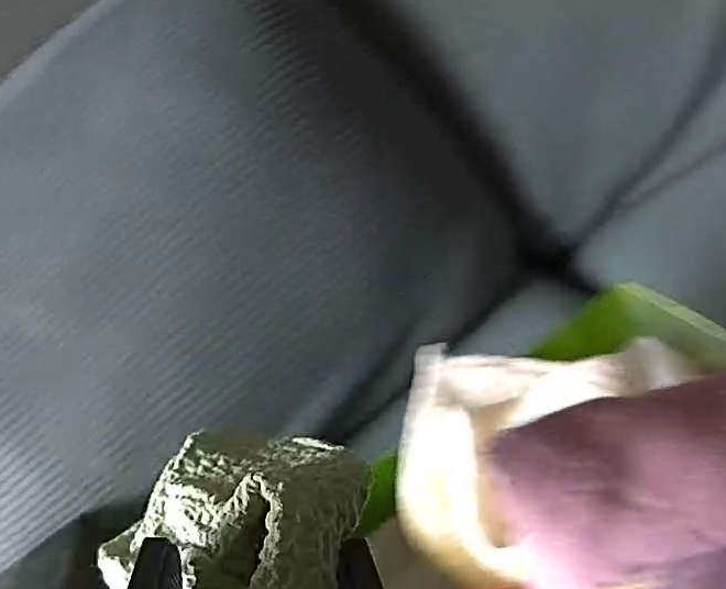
How much farther the point at [518, 99] is than the point at [671, 309] from the camera: 20.5 cm.
How much farther the point at [217, 134] is than the point at [446, 442] from the camera: 13.9 cm.
How much farther the point at [692, 97] is than the point at [701, 354] from the camera: 21.0 cm.
Measured in 3D, the distance from the point at [535, 508] to the point at [446, 442] is 8.0 cm.
The camera sees the point at [535, 508] at a depth of 18.9 cm.
Straight-line distance, the point at [217, 134] to the point at [692, 97]: 36.4 cm.
